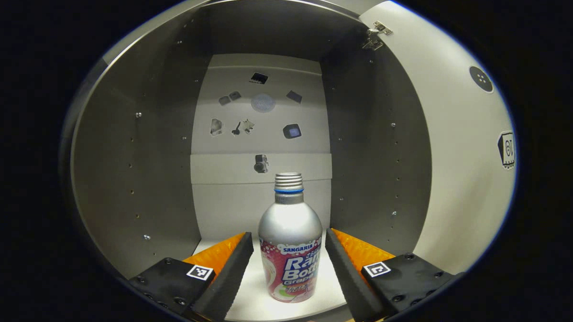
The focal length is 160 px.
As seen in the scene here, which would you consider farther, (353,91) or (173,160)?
(353,91)

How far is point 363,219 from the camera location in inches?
10.16

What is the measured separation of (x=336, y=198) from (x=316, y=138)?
0.183 metres

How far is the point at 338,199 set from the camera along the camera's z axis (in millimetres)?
347

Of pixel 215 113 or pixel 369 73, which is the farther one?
pixel 215 113

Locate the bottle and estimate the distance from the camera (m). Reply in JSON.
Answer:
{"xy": [291, 248], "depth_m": 0.104}

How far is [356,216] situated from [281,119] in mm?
315

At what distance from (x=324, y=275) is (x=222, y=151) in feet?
1.163

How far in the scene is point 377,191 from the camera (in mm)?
234

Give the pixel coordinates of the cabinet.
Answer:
(138, 171)

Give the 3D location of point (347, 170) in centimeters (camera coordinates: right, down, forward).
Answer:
(13.7, 2.5, 32.5)

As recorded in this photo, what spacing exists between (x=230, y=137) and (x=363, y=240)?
393 mm

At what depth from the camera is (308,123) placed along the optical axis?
0.393 m

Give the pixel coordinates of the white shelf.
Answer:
[249,300]

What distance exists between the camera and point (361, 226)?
25.9cm

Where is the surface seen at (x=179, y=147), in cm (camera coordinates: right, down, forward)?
(-21.5, -3.2, 25.1)

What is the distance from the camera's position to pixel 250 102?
1.187 feet

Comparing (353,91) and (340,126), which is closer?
(353,91)

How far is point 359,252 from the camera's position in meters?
0.092

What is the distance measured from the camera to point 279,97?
0.380 metres
